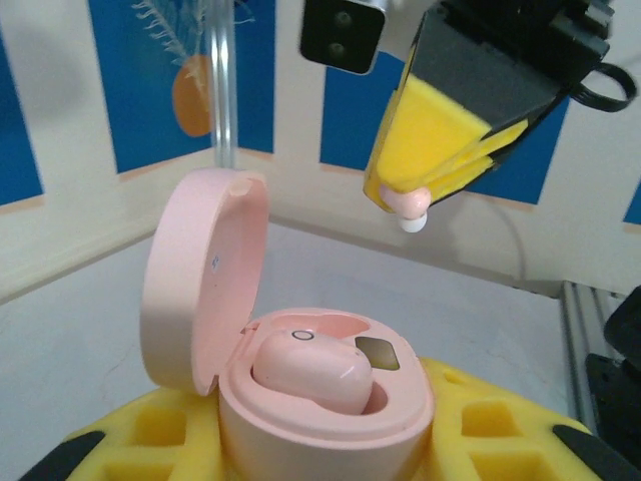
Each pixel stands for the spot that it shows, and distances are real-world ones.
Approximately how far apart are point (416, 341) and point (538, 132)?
39.2 cm

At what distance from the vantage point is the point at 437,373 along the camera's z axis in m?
0.078

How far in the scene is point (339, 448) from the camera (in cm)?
5.4

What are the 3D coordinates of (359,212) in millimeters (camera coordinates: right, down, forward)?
(79, -56, 823)

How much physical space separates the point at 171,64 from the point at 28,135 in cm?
29.2

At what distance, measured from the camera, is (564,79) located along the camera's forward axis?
0.151 meters

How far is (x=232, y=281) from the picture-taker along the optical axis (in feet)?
0.299

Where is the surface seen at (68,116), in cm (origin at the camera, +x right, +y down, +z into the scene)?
(-37.5, -18.3, 57.8)

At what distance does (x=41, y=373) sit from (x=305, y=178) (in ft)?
1.887

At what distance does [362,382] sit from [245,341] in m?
0.028

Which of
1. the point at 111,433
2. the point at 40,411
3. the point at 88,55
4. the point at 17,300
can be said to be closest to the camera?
the point at 111,433

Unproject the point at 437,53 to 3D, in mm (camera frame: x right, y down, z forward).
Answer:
(43, -68, 144)

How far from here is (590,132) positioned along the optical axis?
595 mm

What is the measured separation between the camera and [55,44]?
0.540 metres

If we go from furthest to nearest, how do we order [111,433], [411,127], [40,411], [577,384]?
[577,384]
[40,411]
[411,127]
[111,433]

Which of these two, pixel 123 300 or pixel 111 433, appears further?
pixel 123 300

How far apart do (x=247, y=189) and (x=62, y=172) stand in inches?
25.18

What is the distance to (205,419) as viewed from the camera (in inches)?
2.50

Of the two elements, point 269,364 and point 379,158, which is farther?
point 379,158

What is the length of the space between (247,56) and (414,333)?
0.633m

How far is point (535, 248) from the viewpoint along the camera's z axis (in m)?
0.693

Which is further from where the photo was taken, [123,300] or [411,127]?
[123,300]

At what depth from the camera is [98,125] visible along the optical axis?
24.62 inches
